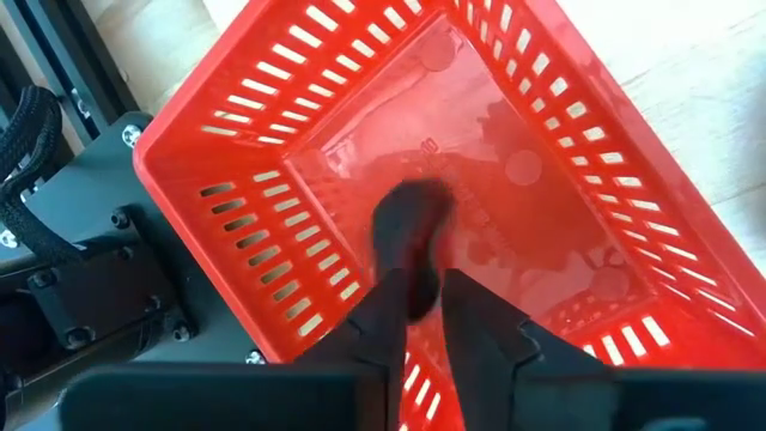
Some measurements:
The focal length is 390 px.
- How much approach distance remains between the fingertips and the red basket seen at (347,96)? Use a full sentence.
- Moving straight along its axis, the tool tip reaches the level of the red basket seen at (347,96) after 0.059 m.
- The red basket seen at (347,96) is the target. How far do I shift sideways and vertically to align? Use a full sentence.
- The sideways and vertical offset from the gripper's axis to the red basket seen at (347,96) is 0.025 m left and 0.049 m up.
